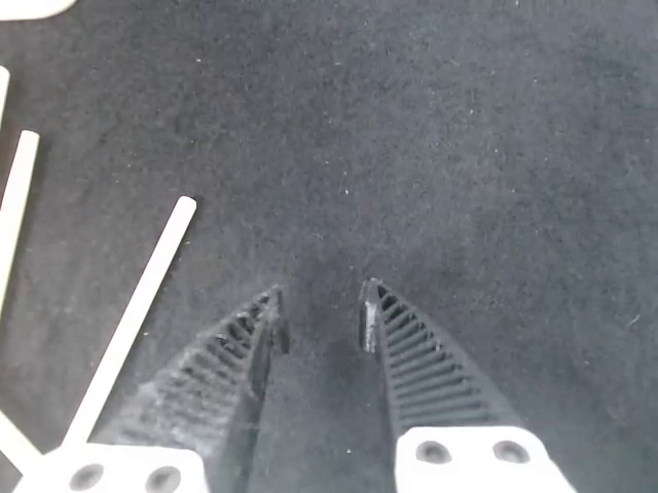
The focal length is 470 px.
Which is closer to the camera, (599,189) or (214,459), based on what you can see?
(214,459)

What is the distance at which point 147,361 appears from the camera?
148 mm

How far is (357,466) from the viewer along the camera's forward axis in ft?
0.476

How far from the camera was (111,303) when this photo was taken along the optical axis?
0.150 m

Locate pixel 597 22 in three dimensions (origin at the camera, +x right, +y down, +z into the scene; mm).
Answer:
(98, -78, 167)

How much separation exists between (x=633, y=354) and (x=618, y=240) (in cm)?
3.7

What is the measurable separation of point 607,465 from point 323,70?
0.158 metres

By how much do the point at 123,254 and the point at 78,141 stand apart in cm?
4.2

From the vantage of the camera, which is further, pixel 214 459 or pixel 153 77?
pixel 153 77

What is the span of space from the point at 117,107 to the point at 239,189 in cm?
5.0

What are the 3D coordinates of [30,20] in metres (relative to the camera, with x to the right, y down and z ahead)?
(-0.102, -0.077, 0.162)

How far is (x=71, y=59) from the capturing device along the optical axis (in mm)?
161

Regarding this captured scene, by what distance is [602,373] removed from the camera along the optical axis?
150mm

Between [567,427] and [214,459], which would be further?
[567,427]

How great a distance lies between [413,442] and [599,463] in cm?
10.6

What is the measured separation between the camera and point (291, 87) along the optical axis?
161 mm

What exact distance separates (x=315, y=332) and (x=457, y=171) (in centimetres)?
7.2

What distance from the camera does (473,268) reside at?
15.4 centimetres

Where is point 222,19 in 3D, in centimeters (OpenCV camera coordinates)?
(-3.5, -7.7, 16.3)

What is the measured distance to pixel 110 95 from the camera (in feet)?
0.524

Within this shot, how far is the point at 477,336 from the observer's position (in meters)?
0.151
